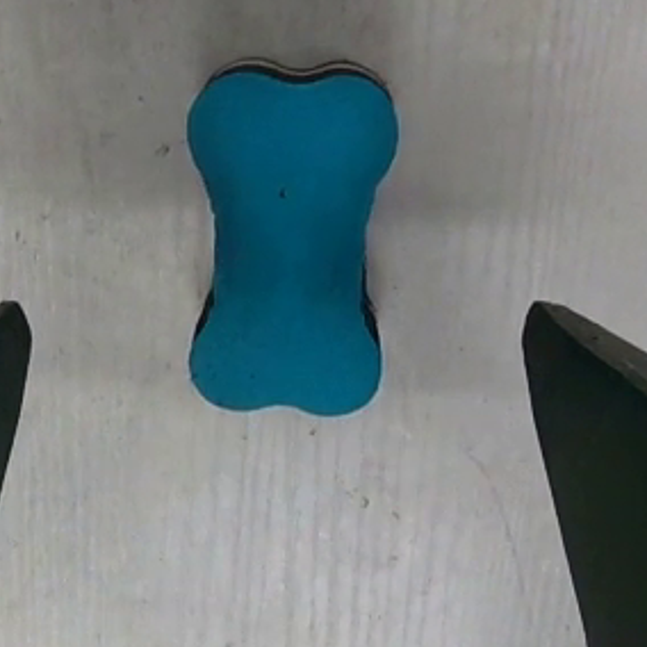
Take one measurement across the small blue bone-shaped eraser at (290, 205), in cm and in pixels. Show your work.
Real size ~ 6.7 cm
Opposite edges: (285, 403), (294, 71)
Size in the image = sqrt((294 - 285)**2 + (403 - 71)**2) = 332 px
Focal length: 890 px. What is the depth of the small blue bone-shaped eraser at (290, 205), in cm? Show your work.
Depth = focal length * real size / size in the image = 890 * 6.7 / 332 = 18.0 cm
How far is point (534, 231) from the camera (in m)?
0.189
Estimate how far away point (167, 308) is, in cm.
20.1
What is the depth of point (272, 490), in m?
0.216
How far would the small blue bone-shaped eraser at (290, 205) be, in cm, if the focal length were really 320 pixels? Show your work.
Depth = focal length * real size / size in the image = 320 * 6.7 / 332 = 6.5 cm
